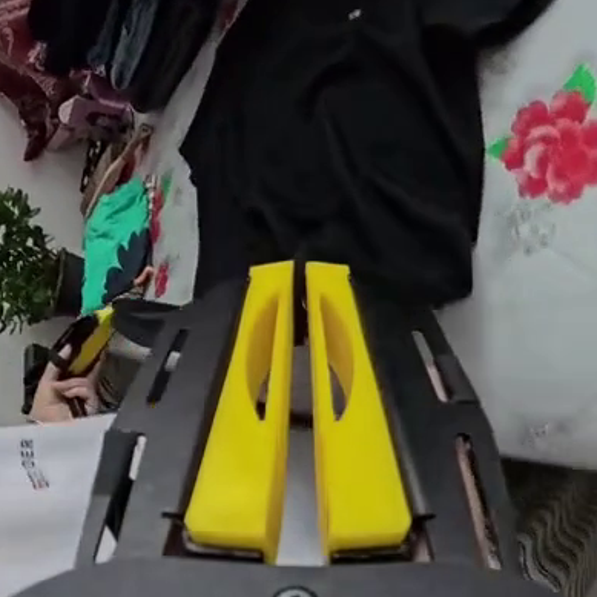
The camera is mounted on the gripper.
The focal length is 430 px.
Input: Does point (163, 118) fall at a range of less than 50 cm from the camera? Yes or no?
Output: no
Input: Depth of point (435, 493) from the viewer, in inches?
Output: 2.6
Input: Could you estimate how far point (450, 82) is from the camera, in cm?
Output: 30.9
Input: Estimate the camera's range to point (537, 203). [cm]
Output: 25.3
